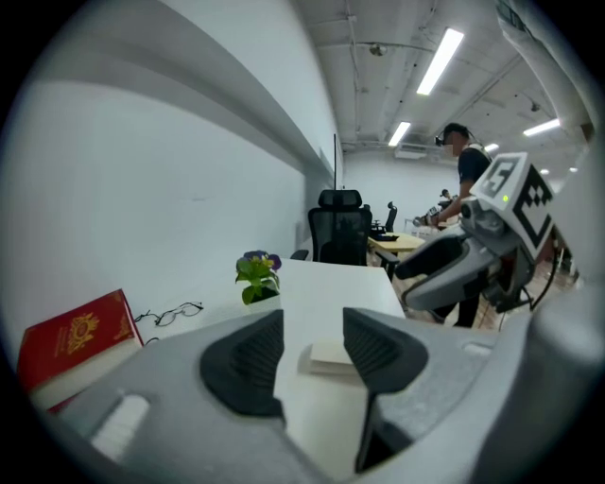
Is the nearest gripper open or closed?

The gripper is open, with a gap between its two black fingers.

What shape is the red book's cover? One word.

Rectangular

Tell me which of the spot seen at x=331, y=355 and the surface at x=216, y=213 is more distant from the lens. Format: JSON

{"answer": "surface at x=216, y=213"}

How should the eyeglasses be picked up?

Grip them gently by the frame, without squeezing or touching the lenses.

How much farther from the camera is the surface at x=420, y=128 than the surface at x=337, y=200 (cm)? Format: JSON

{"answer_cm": 122}

